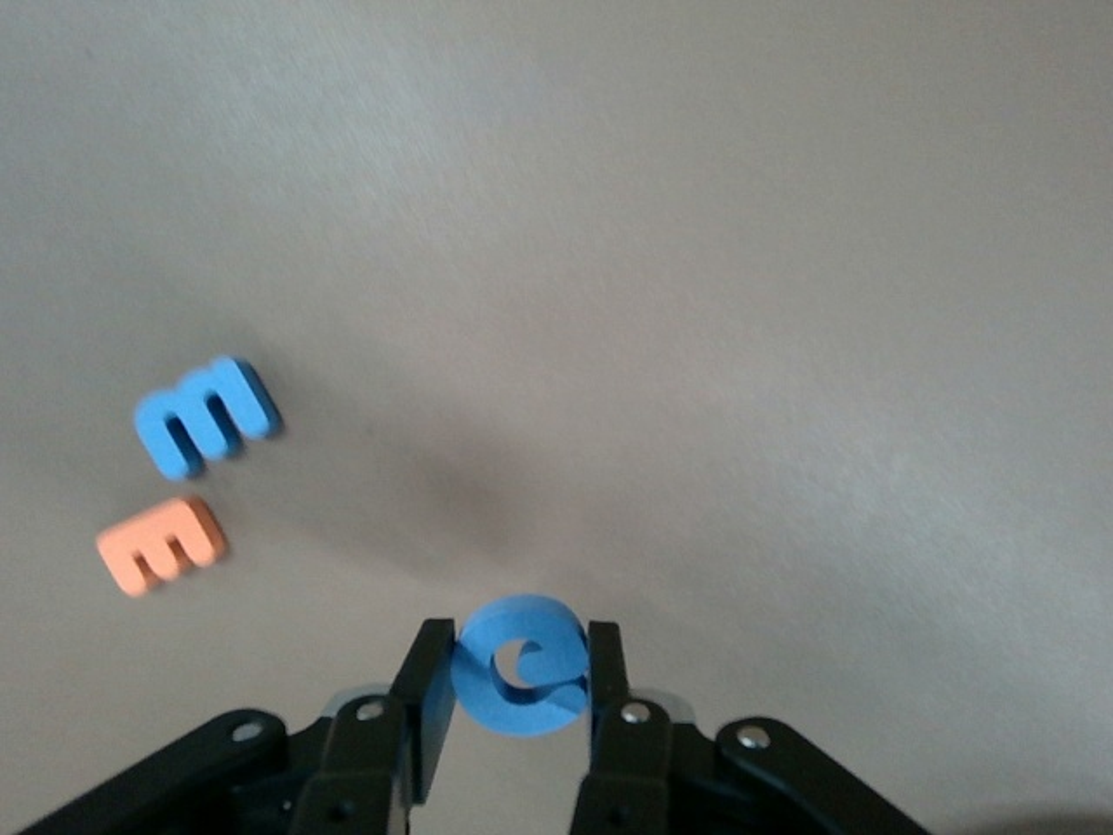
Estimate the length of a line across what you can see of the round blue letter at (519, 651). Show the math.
Real span: about 3.1 cm
Edge pixels: (519, 595), (519, 734)
Span in pixels = 734 - 595 = 139 px
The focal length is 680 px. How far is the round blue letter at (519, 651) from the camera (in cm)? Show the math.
Distance from the camera = focal length * real span / span in pixels = 680 * 3.1 / 139 = 15.2 cm
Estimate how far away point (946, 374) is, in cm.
20.4
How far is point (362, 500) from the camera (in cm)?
20.5
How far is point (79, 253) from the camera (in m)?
0.19
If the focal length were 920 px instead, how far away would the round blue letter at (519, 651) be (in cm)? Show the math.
Distance from the camera = focal length * real span / span in pixels = 920 * 3.1 / 139 = 20.5 cm
